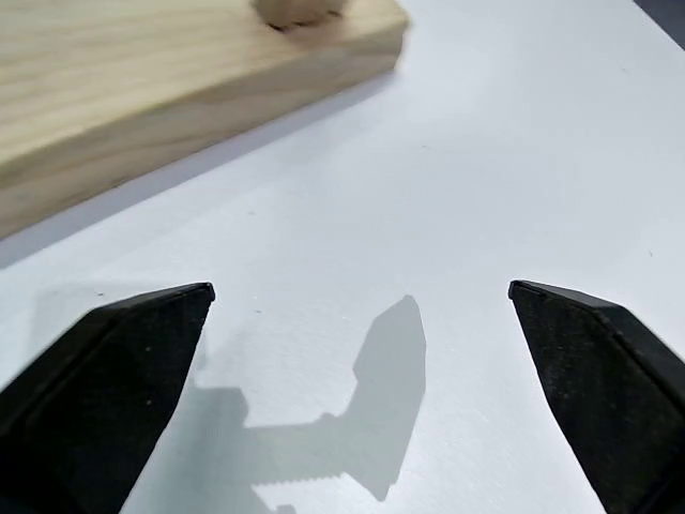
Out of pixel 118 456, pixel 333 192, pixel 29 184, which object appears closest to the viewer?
pixel 118 456

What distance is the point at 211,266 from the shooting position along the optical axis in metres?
0.122

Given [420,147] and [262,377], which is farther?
[420,147]

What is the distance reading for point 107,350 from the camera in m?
0.060

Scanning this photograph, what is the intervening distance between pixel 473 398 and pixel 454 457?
2.2 centimetres

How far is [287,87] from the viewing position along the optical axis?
14.5cm

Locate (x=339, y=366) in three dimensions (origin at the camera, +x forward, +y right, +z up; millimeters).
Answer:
(120, -6, -35)

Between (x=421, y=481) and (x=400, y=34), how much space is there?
0.662 ft

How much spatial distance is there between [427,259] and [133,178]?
124mm

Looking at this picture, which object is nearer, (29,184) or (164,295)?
(164,295)

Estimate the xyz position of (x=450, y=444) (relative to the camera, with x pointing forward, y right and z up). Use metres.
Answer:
(0.118, 0.034, -0.062)

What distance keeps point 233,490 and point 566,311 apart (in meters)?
0.106

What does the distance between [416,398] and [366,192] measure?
91 mm

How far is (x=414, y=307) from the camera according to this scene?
0.135 meters

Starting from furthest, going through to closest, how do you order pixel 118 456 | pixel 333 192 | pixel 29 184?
pixel 333 192
pixel 29 184
pixel 118 456

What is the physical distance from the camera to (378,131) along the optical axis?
16.4cm

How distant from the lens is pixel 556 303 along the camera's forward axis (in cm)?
7.8

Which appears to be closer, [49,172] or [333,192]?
[49,172]

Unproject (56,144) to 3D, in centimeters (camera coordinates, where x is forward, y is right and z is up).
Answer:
(10.1, -9.4, 4.0)

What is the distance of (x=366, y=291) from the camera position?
13.2cm

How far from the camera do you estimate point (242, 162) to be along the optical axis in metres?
0.141

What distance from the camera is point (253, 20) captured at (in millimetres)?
139

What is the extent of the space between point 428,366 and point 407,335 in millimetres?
14
